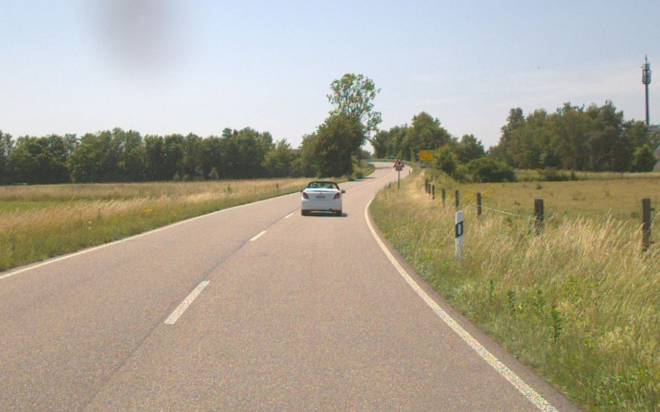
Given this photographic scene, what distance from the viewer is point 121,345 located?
784 centimetres

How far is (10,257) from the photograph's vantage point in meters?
14.3

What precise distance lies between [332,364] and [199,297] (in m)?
4.28

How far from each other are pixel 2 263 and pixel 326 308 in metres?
6.37

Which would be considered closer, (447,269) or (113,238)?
(447,269)

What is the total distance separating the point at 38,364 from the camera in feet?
22.8

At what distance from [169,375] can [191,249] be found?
38.5 feet

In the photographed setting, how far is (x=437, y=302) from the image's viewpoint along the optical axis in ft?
36.0

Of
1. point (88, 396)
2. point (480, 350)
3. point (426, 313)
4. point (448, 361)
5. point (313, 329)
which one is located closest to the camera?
point (88, 396)

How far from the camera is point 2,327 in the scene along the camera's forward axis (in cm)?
868

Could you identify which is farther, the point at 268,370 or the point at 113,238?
the point at 113,238

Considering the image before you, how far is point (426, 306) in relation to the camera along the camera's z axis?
35.1 feet

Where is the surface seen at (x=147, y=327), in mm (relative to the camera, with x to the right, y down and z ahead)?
(-1926, 1222, 8810)

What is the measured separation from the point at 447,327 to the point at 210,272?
586 cm

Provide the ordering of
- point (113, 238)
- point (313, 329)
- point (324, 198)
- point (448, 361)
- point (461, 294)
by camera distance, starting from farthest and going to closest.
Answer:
point (324, 198), point (113, 238), point (461, 294), point (313, 329), point (448, 361)

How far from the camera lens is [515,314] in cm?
898

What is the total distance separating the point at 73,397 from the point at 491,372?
3.40 m

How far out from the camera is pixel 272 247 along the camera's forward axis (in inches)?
732

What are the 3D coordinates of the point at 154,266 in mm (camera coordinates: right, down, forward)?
(-3079, 1019, 14681)

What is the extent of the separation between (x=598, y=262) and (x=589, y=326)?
4294 mm

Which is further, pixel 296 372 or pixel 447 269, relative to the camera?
pixel 447 269

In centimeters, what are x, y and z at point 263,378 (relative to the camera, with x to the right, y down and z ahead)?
(-52, 129, 658)

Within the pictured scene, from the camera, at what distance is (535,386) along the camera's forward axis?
21.8ft
